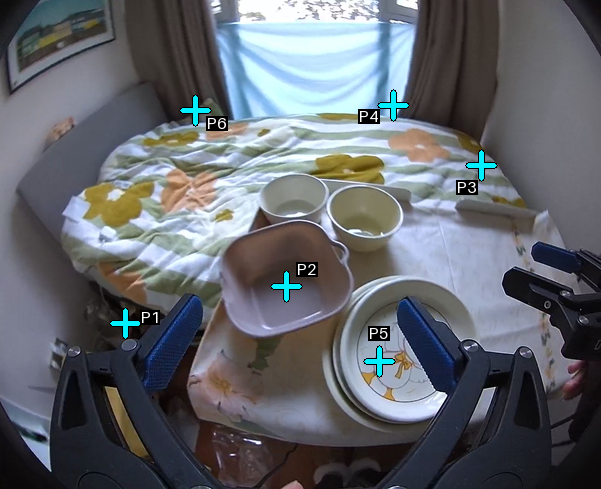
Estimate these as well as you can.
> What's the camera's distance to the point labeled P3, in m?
about 0.804 m
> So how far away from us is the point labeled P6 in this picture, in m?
about 1.250 m
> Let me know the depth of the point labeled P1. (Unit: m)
about 0.805 m
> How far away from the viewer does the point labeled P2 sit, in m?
about 0.315 m
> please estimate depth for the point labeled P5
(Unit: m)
about 0.218 m
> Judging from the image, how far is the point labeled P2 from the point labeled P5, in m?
about 0.162 m
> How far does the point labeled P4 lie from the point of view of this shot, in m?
about 1.256 m
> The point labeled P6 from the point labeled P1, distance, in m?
about 1.315 m
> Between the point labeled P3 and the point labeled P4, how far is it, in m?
about 0.721 m
